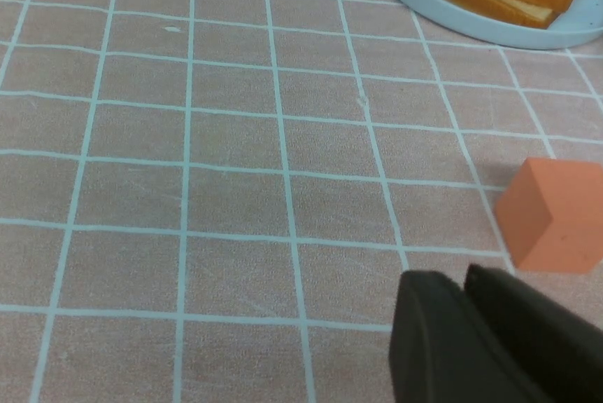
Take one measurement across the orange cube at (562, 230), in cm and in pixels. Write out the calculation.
Real size ≈ 5.0 cm
Edge pixels: (560, 272), (566, 160)
Apparent size = sqrt((566 - 560)^2 + (272 - 160)^2) = 112 px
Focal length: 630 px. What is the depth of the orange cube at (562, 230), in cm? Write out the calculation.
Depth = focal length * real size / apparent size = 630 * 5.0 / 112 = 28.1 cm
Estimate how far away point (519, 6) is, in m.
0.40
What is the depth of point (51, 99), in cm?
33.8
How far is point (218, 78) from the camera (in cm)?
36.6
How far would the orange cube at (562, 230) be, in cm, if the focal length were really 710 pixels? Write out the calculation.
Depth = focal length * real size / apparent size = 710 * 5.0 / 112 = 31.7 cm
